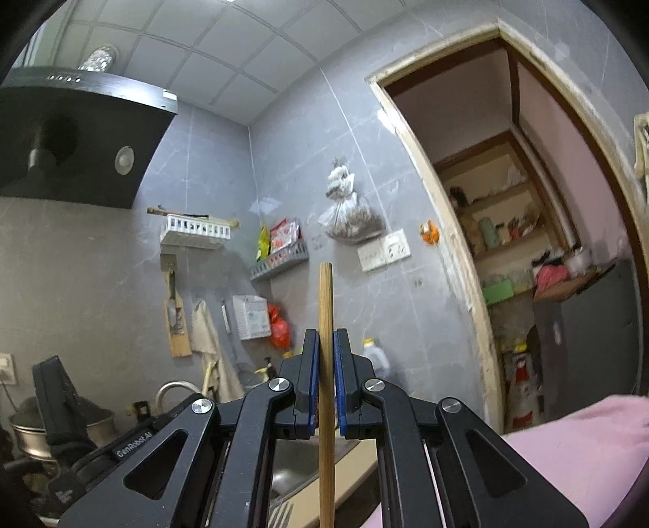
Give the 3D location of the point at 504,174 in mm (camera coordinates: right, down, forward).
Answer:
(1509, -802, 1536)

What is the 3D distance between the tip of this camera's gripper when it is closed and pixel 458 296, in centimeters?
64.1

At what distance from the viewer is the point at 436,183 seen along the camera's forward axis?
0.690m

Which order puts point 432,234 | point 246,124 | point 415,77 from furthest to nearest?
1. point 246,124
2. point 415,77
3. point 432,234

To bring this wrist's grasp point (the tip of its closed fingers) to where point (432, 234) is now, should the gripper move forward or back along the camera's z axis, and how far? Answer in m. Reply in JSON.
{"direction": "forward", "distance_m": 0.547}

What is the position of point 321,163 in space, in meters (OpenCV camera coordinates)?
(-0.001, -0.441, 0.958)

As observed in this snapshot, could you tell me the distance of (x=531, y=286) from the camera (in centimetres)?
131.2

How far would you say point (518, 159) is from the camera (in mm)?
1374

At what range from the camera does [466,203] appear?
172.2 centimetres

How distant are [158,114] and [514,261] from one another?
7.144ft

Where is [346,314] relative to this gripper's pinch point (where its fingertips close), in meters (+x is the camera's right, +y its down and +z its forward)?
(0.084, 0.115, 0.727)

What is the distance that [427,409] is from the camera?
6.9cm

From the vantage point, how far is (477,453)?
0.161ft

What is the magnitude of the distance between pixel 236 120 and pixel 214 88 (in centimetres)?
29.3

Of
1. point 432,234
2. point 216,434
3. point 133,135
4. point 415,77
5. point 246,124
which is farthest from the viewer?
point 246,124

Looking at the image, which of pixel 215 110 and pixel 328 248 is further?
pixel 215 110

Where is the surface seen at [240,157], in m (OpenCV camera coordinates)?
(-0.443, -0.619, 1.209)

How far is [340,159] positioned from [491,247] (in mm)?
1427

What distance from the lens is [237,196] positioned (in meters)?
1.112

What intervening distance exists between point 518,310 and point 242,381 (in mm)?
1904

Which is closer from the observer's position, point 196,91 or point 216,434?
point 216,434

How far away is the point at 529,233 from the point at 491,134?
2.802ft

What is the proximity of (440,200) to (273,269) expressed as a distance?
0.650m

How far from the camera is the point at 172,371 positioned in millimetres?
639

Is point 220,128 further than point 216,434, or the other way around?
point 220,128

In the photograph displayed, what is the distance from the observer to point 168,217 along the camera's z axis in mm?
676

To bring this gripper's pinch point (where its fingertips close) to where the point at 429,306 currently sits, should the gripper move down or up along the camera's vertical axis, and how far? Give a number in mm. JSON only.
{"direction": "down", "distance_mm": 66}
